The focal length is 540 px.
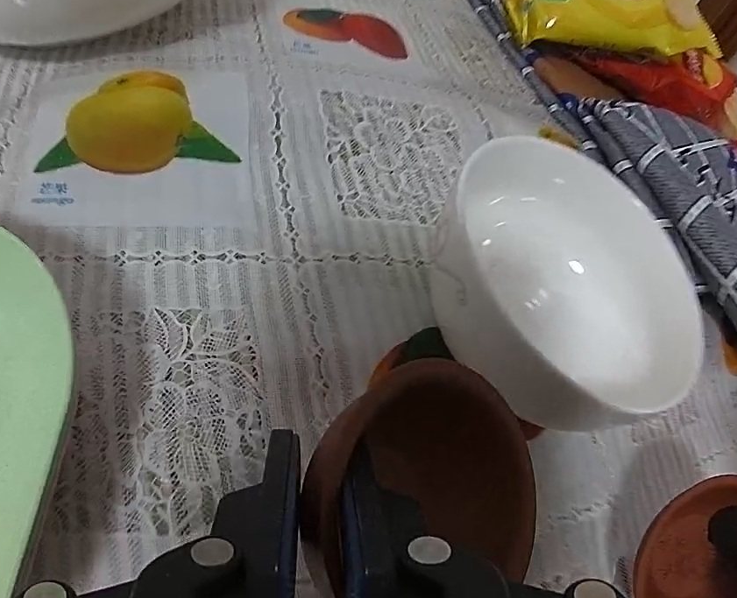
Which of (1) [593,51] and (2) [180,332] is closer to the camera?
(2) [180,332]

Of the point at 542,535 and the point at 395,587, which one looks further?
the point at 542,535

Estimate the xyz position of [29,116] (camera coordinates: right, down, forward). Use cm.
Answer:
(-14.6, -8.2, 19.2)

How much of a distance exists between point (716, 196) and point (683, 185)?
0.086 m

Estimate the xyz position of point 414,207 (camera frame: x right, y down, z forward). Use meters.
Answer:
(0.022, -0.042, 0.248)

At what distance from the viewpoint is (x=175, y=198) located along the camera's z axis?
20.2 centimetres

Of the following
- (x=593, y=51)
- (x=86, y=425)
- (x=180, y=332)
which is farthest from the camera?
(x=593, y=51)

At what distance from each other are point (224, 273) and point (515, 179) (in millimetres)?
123

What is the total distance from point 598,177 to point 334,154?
122 millimetres

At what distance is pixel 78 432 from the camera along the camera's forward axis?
14.7 cm

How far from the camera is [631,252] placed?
0.729 ft

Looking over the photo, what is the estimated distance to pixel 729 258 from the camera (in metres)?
0.252

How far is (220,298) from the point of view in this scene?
0.617 ft

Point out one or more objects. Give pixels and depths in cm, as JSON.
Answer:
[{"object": "white bowl", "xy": [574, 298], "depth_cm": 23.8}, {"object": "dark brown dish", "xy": [438, 473], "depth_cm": 13.4}, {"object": "fruit-print tablecloth", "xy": [166, 263], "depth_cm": 18.7}, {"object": "folded grey checked cloth", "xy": [719, 228], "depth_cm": 25.8}]

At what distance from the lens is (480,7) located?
399mm

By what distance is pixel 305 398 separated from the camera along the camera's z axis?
181mm

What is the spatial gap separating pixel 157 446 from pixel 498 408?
0.103 metres

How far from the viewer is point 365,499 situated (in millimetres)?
91
